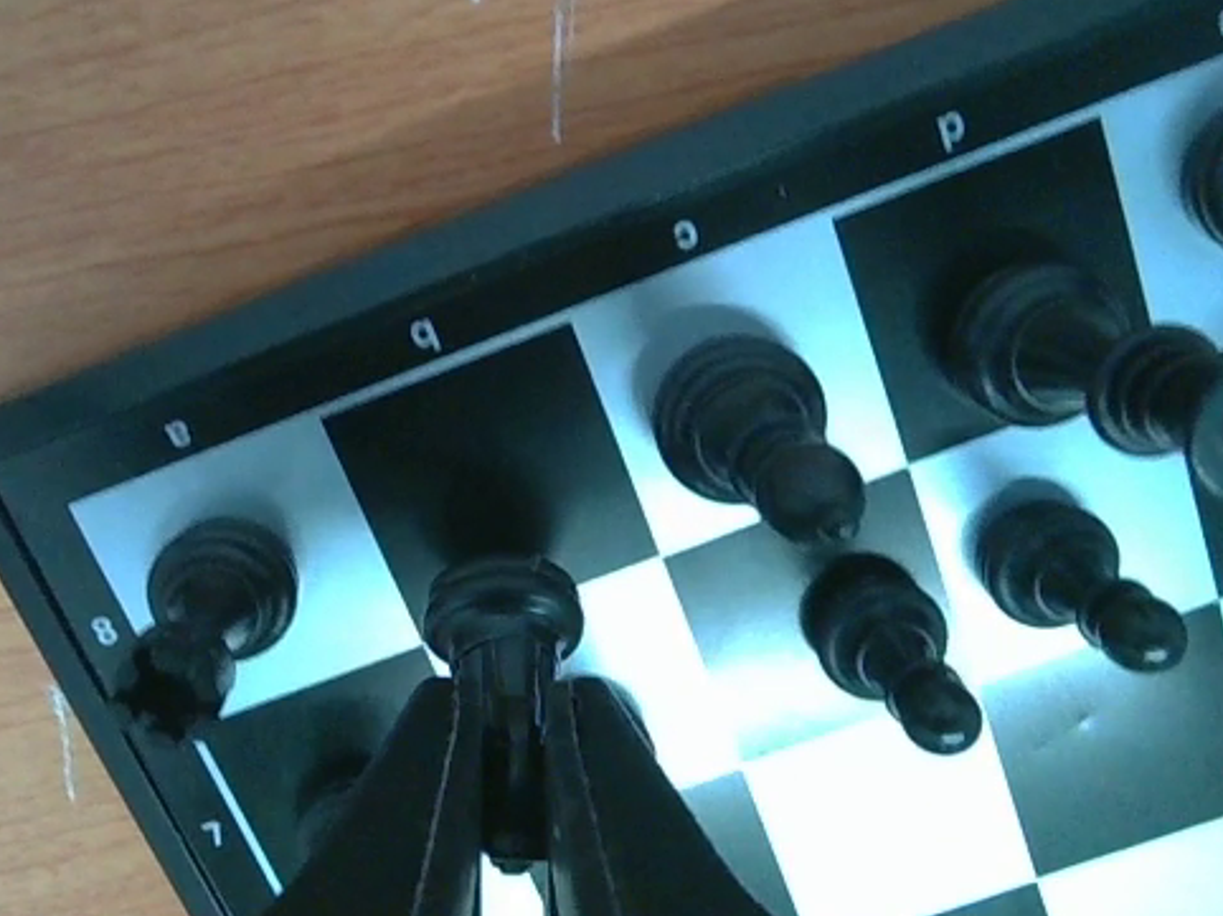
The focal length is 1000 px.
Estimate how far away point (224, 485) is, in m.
0.12
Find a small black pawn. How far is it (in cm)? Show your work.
Location: (1049, 559)
Edge pixels: (978, 534), (1183, 622)
Size in pixels = sqrt((1183 - 978)^2 + (622 - 534)^2) = 223 px
Real size: about 2.4 cm
Distance from the camera = focal length * real size / size in pixels = 1000 * 2.4 / 223 = 10.8 cm
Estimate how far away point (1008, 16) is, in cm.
10.7
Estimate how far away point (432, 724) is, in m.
0.08
